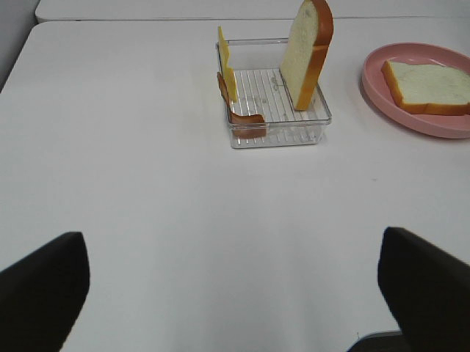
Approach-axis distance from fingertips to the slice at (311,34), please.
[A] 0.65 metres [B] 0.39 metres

B

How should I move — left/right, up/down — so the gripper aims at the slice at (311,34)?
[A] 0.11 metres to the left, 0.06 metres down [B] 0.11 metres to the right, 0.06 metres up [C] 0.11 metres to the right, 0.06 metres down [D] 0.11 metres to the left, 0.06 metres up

B

